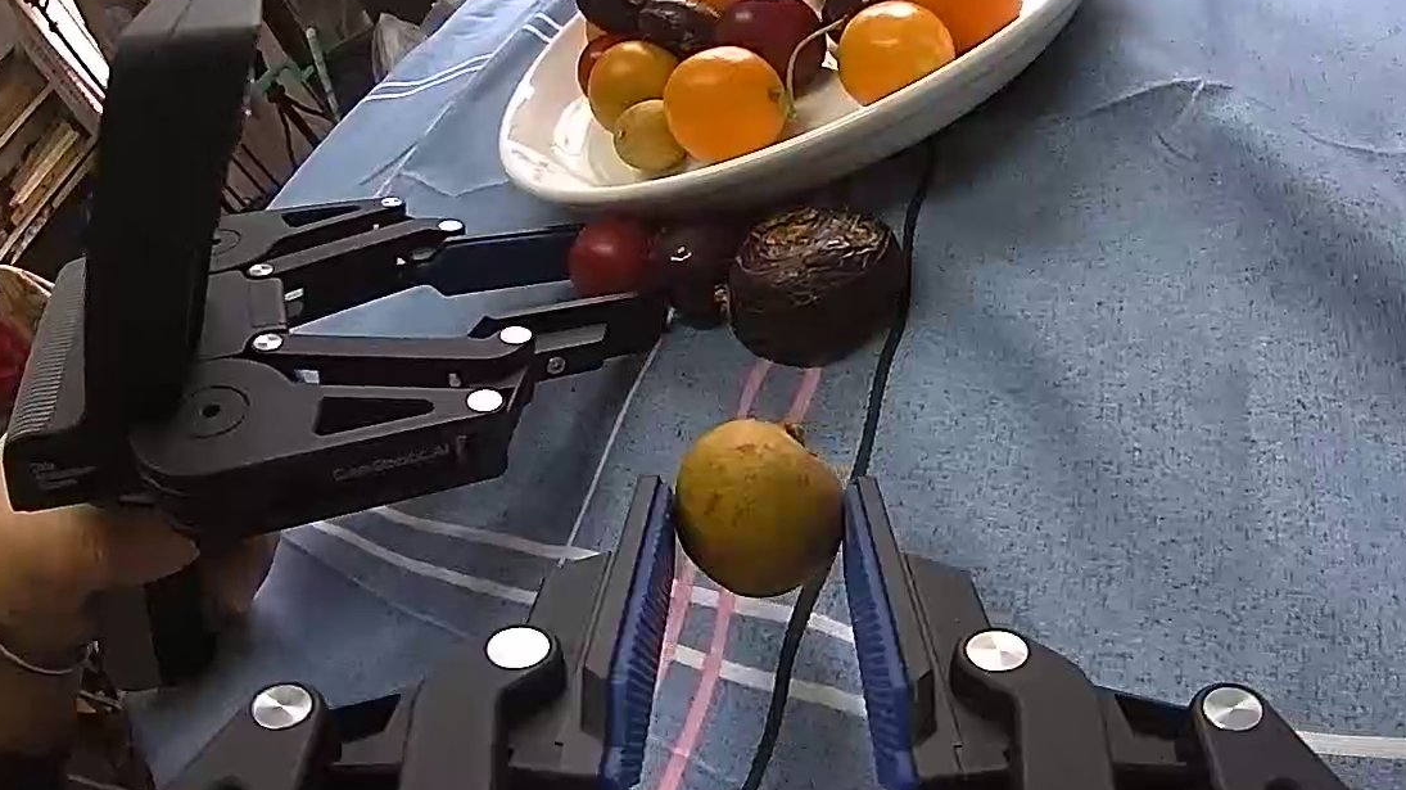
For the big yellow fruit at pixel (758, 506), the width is 1.1 inches.
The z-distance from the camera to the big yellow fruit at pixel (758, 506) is 4.6 inches.
